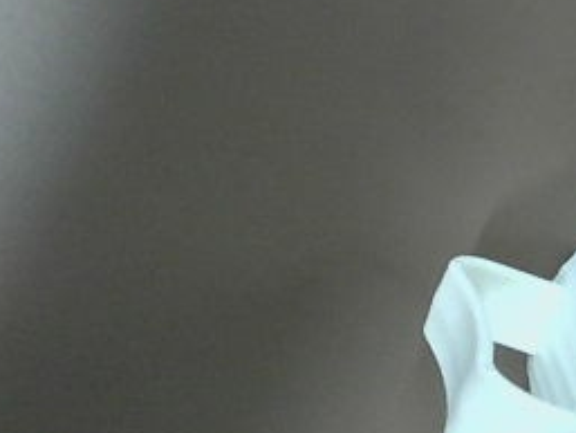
In this image, is the surface at (x=193, y=200) over 400 millimetres away from the camera? No.
In this image, is the surface at (x=413, y=158) over 100 millimetres away from the camera? Yes.
In this image, is the surface at (x=236, y=178) over 200 millimetres away from the camera? Yes.
